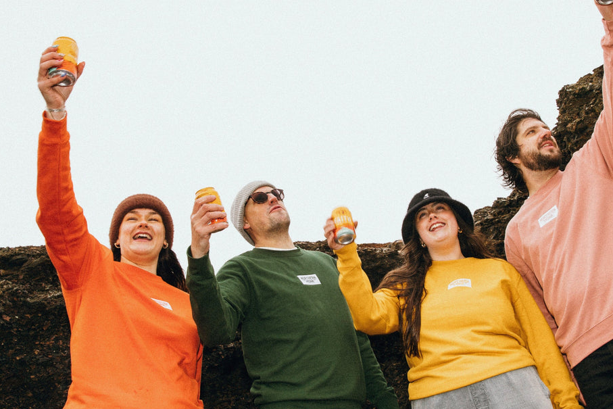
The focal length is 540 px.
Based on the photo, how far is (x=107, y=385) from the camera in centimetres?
280

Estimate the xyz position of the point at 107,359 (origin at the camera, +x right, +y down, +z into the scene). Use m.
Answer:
(-1.05, 0.82, 2.90)

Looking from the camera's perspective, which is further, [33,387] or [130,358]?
[33,387]

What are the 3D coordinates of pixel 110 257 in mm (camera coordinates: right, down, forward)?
(-1182, 319, 3325)

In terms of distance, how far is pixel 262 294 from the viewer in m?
3.56

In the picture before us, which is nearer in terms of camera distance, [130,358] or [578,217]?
[130,358]

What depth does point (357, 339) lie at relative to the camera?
370cm

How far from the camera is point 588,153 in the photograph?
3659 mm

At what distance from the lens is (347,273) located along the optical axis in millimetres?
3405

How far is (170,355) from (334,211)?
1265 millimetres

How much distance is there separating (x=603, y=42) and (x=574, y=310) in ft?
5.61

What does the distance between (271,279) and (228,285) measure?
0.31m

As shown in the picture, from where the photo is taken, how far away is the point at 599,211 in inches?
133

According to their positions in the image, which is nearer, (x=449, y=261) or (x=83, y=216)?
(x=83, y=216)

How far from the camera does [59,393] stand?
3837 millimetres

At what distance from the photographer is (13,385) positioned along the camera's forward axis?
147 inches

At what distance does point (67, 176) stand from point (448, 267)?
99.6 inches

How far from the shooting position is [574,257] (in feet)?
11.0

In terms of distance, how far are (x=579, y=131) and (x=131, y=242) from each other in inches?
152

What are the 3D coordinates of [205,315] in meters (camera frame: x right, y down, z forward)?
(-0.55, 0.61, 2.99)

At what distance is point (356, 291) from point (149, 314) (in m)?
1.25
